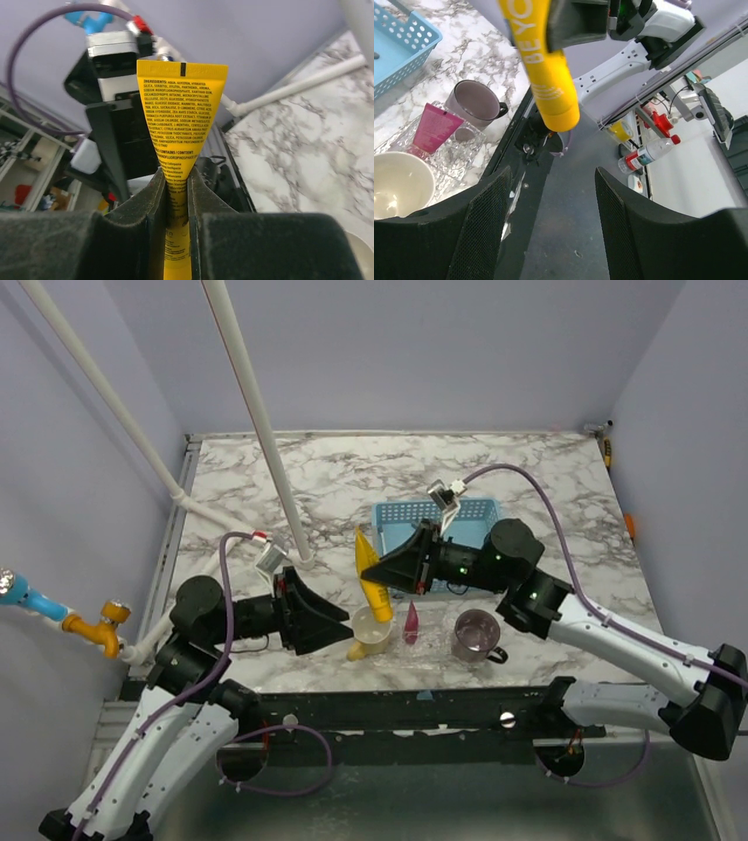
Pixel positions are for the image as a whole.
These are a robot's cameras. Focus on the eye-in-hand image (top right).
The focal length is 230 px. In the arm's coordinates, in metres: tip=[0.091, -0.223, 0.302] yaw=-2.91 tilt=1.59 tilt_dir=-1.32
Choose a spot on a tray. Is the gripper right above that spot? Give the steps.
Tray: at (462, 160)
Going straight down, the gripper lands at: (418, 262)
Gap right in the picture ≈ 0.010 m
Gap up in the picture ≈ 0.181 m
Picture right, in the arm's axes = (cos(yaw), sin(yaw)) = (cos(-2.91), sin(-2.91)) = (-0.973, -0.230)
Picture up, in the arm's axes = (-sin(yaw), cos(yaw)) = (0.230, -0.973)
Move = gap right × picture right + gap up × picture up = 0.010 × (-0.973, -0.230) + 0.181 × (0.230, -0.973) = (0.032, -0.178) m
Target = tip + move = (0.091, -0.223) + (0.032, -0.178) = (0.123, -0.401) m
Length of the move = √(0.032² + (-0.178)²) = 0.181 m
Lined up (within 0.02 m)? 0.181 ≥ 0.02, so no
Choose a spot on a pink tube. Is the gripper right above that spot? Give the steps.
Pink tube: at (432, 128)
Going straight down, the gripper lands at: (418, 262)
Gap right in the picture ≈ -0.066 m, after correcting for the viewing angle (in raw pixels, the point is right of the landing spot)
Gap up in the picture ≈ 0.125 m
Picture right, in the arm's axes = (cos(yaw), sin(yaw)) = (cos(-2.91), sin(-2.91)) = (-0.973, -0.230)
Picture up, in the arm's axes = (-sin(yaw), cos(yaw)) = (0.230, -0.973)
Move = gap right × picture right + gap up × picture up = -0.066 × (-0.973, -0.230) + 0.125 × (0.230, -0.973) = (0.093, -0.106) m
Target = tip + move = (0.091, -0.223) + (0.093, -0.106) = (0.184, -0.329) m
Length of the move = √(0.093² + (-0.106)²) = 0.141 m
Lined up (within 0.02 m)? 0.141 ≥ 0.02, so no
